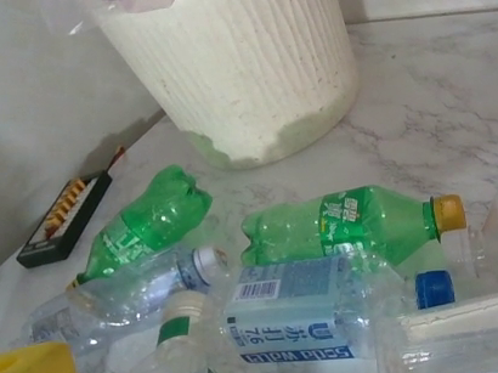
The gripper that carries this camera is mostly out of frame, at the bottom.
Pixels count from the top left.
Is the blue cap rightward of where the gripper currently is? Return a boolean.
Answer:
true
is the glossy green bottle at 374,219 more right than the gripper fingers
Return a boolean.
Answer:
true
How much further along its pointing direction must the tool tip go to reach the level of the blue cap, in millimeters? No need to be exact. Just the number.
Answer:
160
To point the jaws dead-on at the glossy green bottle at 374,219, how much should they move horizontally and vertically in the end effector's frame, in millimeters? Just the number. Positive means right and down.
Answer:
54, 81
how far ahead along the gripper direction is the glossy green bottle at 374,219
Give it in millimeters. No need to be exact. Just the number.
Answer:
211
